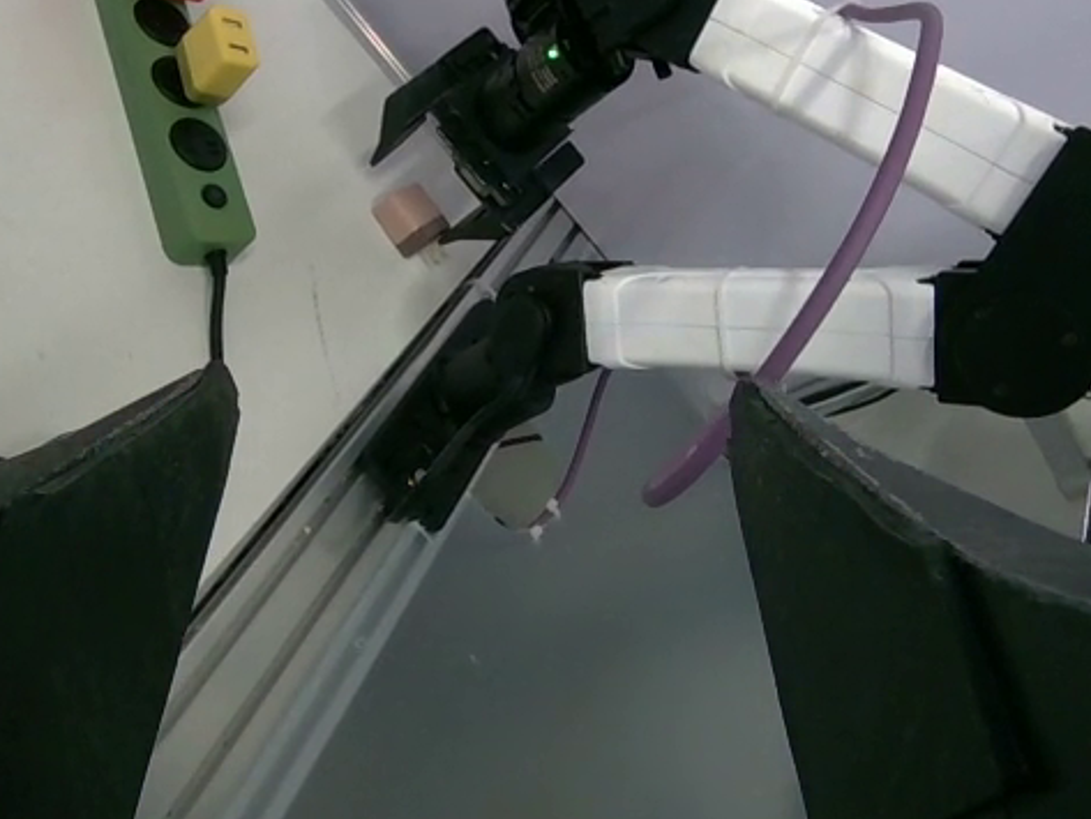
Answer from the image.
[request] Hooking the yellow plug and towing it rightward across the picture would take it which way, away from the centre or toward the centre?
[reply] toward the centre
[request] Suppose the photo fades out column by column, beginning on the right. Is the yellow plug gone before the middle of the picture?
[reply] no
